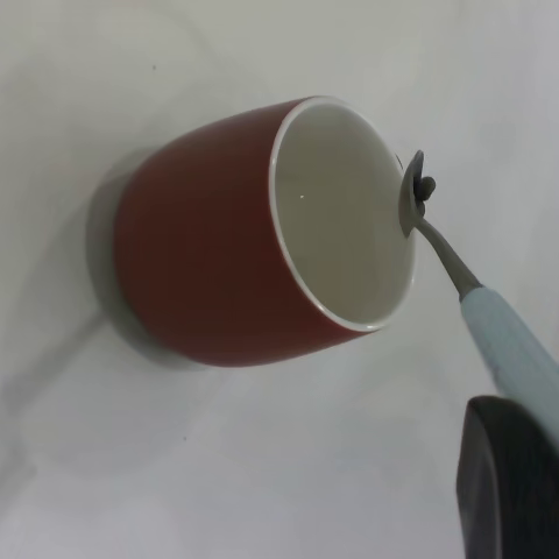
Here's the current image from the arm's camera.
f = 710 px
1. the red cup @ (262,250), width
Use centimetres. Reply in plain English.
The physical width of the red cup @ (262,250) comes out to 10.8 centimetres.
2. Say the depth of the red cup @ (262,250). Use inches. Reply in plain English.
Measured from the camera, the red cup @ (262,250) is 8.5 inches away.
